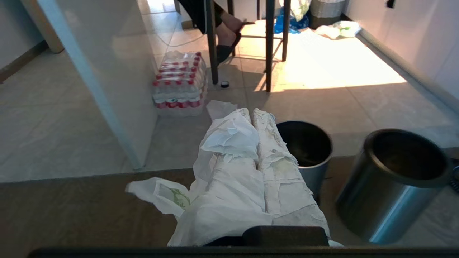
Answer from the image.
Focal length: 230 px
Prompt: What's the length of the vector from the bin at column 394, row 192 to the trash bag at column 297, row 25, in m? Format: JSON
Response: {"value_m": 1.87}

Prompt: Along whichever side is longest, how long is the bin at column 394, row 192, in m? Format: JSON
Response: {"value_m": 0.36}

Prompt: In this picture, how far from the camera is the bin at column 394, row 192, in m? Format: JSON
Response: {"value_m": 0.59}

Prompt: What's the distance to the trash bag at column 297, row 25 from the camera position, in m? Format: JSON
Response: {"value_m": 2.08}

